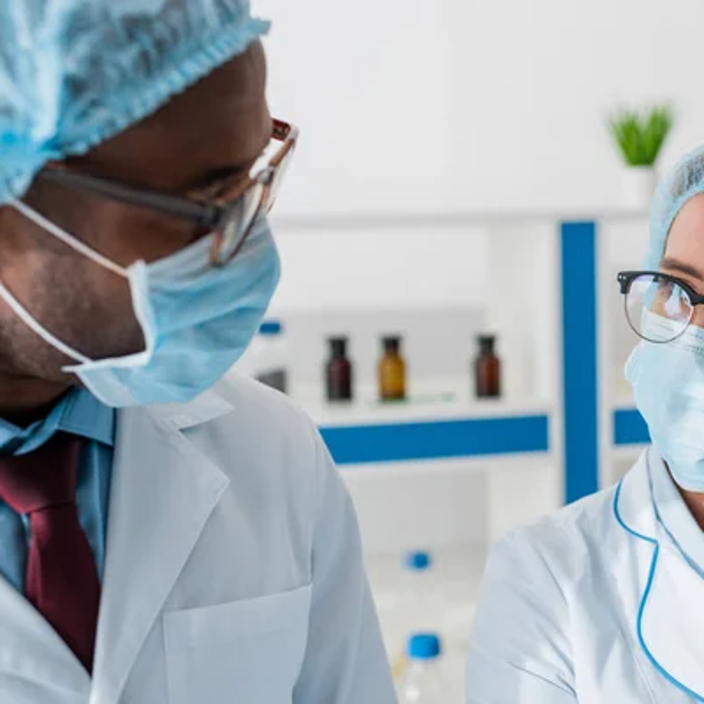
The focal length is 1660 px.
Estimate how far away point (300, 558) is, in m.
1.361
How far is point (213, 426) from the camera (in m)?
1.384
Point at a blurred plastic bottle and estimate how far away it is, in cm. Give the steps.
Position in the image: (270, 356)
Edges: (266, 321), (273, 388)
Size in pixels = sqrt((273 - 266)^2 + (388 - 321)^2) = 67 px
Physical size: about 9.3 cm
Distance from the camera = focal length * physical size / size in pixels = 1660 * 9.3 / 67 = 230.4 cm
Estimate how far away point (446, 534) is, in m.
2.685
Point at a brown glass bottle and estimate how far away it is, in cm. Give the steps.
Position in the image: (393, 370)
Edges: (393, 335), (393, 400)
Size in pixels = 400 - 335 = 65 px
Physical size: about 9.1 cm
Distance from the camera = focal length * physical size / size in pixels = 1660 * 9.1 / 65 = 232.4 cm
